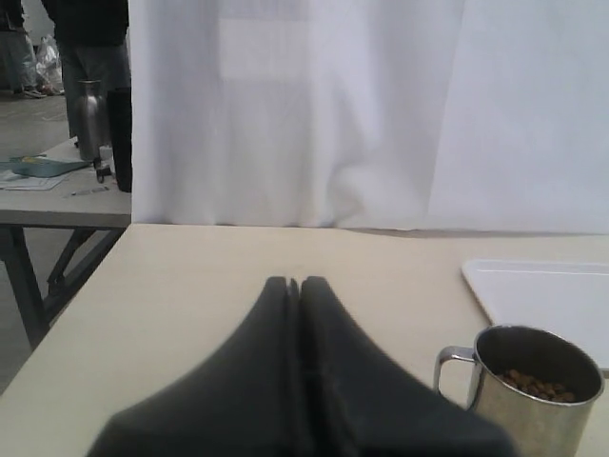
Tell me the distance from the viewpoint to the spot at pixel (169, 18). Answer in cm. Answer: 59.9
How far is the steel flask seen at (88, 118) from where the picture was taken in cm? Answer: 101.3
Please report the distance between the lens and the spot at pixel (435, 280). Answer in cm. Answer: 58.0
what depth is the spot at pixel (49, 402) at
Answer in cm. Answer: 38.9
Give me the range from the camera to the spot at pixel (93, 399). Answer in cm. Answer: 39.4
